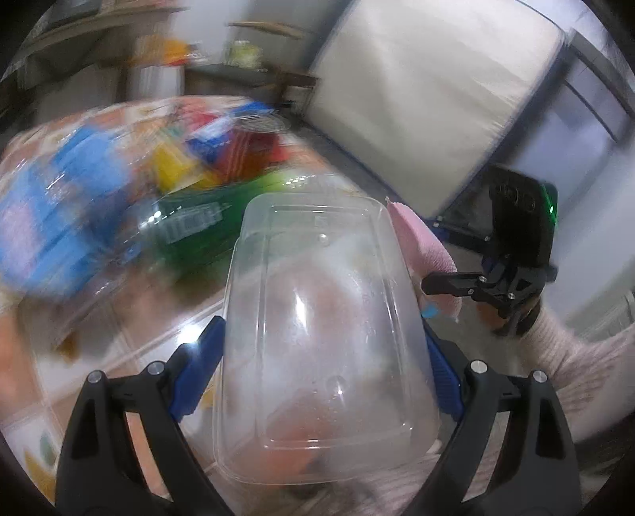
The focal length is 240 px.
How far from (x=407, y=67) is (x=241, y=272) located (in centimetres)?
173.2

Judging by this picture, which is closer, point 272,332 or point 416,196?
point 272,332

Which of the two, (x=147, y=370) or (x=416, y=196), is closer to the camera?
(x=147, y=370)

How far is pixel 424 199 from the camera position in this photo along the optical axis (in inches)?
57.03

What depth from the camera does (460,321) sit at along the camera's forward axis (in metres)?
1.008

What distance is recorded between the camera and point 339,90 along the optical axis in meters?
1.528

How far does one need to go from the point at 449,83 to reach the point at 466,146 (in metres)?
0.425

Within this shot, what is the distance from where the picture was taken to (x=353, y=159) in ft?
5.484

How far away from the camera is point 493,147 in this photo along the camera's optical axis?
1051 mm

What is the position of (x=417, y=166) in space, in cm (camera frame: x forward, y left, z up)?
(139.5, -63.1, 55.7)

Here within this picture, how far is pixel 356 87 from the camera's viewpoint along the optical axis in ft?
4.731

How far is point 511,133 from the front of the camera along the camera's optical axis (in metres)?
0.978

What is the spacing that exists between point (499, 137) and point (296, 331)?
61.03 inches

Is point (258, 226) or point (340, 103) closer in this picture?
point (258, 226)

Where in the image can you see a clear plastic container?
(326, 337)

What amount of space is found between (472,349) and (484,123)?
1.249 m

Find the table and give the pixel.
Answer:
(119, 337)

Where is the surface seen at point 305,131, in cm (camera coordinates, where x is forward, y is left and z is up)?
(171.8, 10.4, 94.9)

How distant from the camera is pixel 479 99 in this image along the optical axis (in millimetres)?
989
